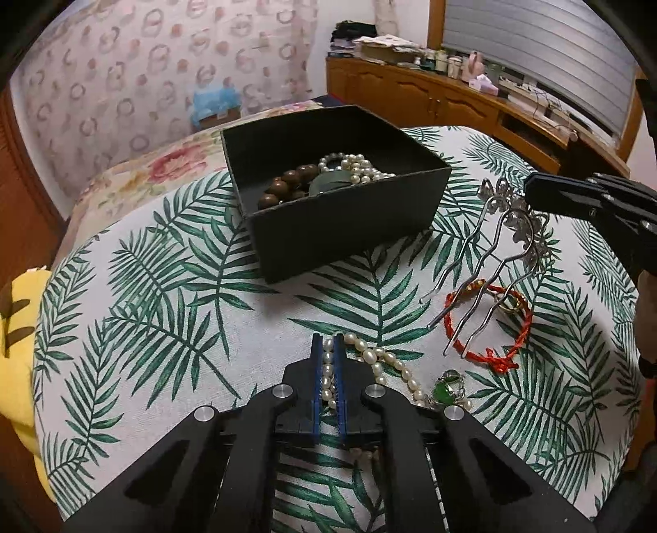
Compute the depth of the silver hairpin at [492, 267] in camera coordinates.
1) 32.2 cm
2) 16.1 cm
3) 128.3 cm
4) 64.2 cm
2
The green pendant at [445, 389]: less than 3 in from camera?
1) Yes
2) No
2
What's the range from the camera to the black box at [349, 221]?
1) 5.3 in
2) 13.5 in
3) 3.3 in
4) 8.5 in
1
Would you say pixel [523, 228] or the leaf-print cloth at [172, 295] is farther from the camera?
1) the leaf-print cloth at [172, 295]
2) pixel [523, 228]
1
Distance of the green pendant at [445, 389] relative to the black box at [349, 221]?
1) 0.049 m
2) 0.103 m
2
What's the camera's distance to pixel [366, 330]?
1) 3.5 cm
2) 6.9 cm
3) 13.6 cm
3
